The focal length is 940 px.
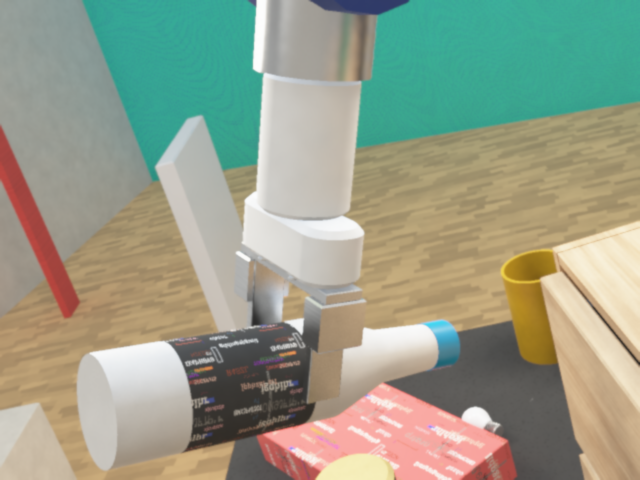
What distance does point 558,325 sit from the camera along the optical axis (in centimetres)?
46.3

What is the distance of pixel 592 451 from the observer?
476 millimetres

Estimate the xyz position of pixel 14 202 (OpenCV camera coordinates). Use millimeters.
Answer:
(-1128, -138, 3470)

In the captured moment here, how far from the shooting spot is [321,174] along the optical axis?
0.483 metres

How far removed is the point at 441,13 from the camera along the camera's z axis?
4.068m

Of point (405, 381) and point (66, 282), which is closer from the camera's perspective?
point (405, 381)

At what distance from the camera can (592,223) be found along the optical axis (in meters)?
3.107

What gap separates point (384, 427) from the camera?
35.51 inches

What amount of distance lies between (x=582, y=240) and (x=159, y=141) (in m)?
4.508

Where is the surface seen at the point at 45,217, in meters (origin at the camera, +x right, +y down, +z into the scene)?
(-1.223, -0.100, 4.187)

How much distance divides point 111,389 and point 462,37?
382.1 cm

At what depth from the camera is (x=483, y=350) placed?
1049 millimetres

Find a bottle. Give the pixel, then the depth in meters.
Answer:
[232,386], 0.490 meters

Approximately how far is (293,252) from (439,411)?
0.456 meters

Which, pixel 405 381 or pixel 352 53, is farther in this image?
pixel 405 381

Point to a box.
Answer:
[394, 438]

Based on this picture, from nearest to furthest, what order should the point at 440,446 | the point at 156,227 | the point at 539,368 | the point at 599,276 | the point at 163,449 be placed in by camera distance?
the point at 599,276 < the point at 163,449 < the point at 440,446 < the point at 539,368 < the point at 156,227

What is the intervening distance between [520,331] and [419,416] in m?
0.164

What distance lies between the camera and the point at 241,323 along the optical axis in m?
2.414
